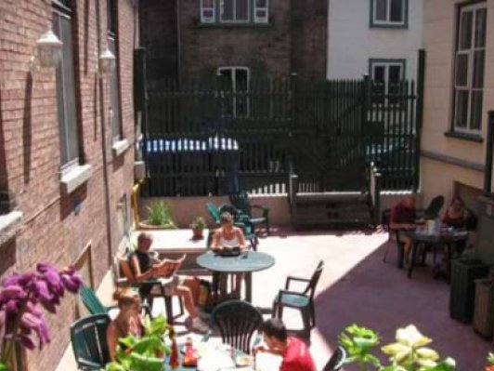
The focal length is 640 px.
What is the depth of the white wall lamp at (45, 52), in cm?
517.2
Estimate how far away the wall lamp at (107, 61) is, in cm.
875.0
